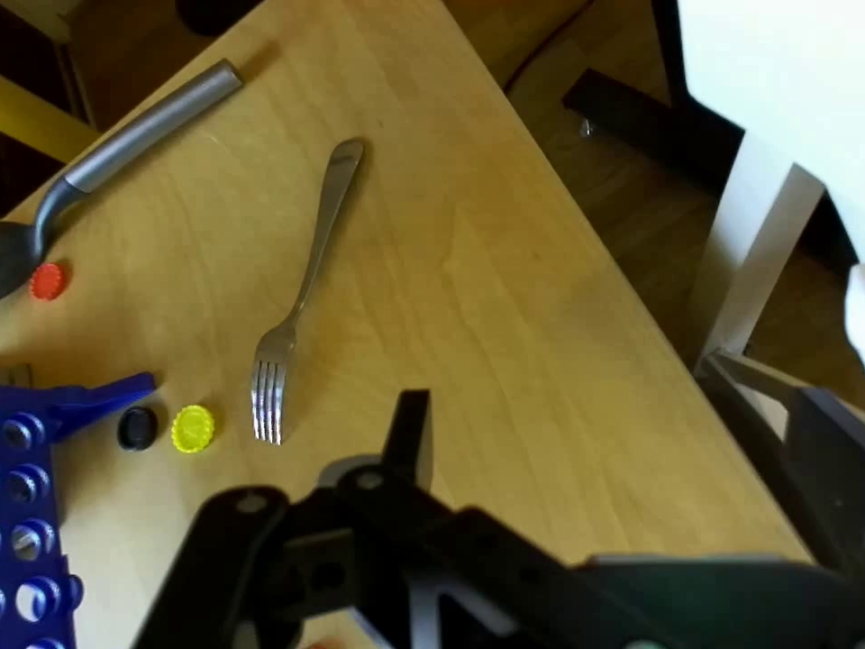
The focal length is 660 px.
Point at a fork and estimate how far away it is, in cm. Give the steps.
Position in the image: (306, 279)
Edges: (257, 439), (340, 143)
Span in pixels = sqrt((340 - 257)**2 + (439 - 143)**2) = 307 px
Physical span ~ 20.9 cm
Distance = focal length * physical span / span in pixels = 660 * 20.9 / 307 = 44.9 cm
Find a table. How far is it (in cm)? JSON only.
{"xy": [450, 260], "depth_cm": 41.3}
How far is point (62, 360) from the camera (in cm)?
52.5
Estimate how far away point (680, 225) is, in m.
1.22
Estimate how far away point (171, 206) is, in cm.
51.5
